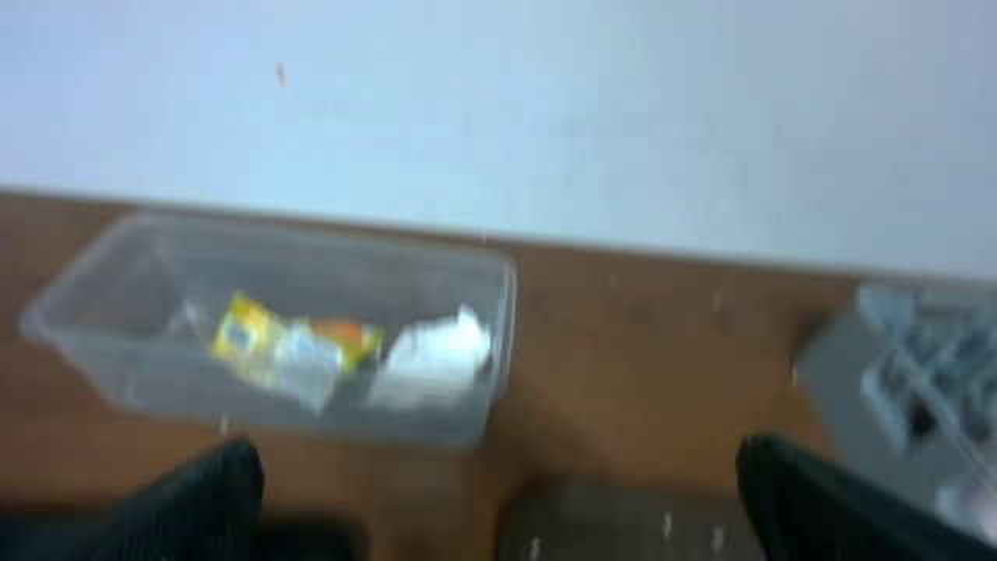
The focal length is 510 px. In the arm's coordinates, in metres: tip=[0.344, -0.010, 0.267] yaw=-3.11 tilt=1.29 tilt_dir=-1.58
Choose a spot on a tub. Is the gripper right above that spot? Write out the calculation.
Tub: at (94, 304)
Where the gripper would land: below the picture
Offset right in the picture ~ -0.273 m
Offset up in the picture ~ 0.210 m
Picture right, in the arm's axes = (cos(yaw), sin(yaw)) = (cos(-3.11), sin(-3.11)) = (-1.000, -0.032)
Picture up, in the arm's axes = (-sin(yaw), cos(yaw)) = (0.032, -1.000)
Move = offset right * picture right + offset up * picture up = -0.273 * (-1.000, -0.032) + 0.210 * (0.032, -1.000) = (0.280, -0.201) m
Goal = tip + move = (0.344, -0.010) + (0.280, -0.201) = (0.624, -0.211) m
Distance to move = sqrt(0.280**2 + (-0.201)**2) = 0.345 m
Lined up (within 0.02 m)? 0.345 >= 0.02, so no
